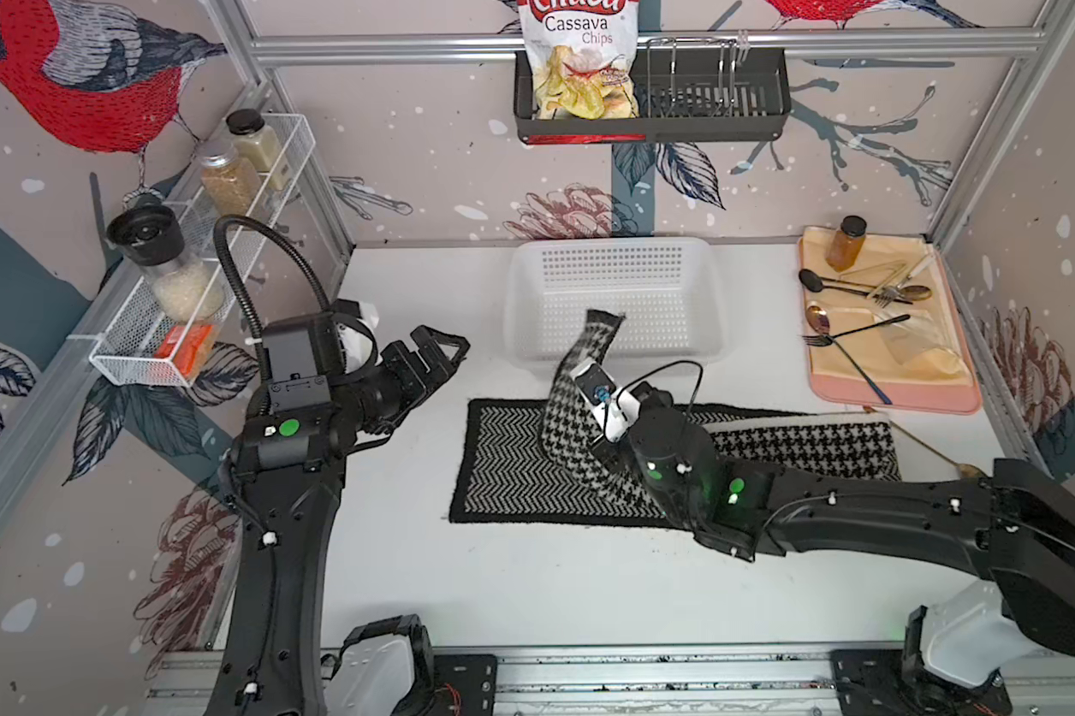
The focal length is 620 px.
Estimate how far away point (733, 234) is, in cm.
128.3
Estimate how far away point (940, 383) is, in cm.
101.4
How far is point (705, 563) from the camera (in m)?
0.849
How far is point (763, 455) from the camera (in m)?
0.932
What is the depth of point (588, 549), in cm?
86.2
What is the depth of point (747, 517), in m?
0.570
